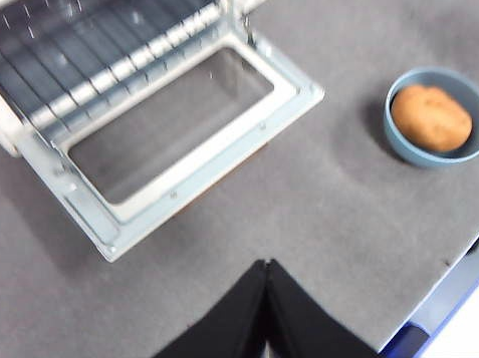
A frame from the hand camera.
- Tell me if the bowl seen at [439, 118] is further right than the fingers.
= yes
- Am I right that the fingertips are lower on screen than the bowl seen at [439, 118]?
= yes
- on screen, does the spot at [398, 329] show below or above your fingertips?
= below
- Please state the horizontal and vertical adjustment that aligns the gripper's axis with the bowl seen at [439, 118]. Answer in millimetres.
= 190 to the right and 39 down
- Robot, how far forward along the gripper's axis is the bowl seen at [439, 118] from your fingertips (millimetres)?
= 393
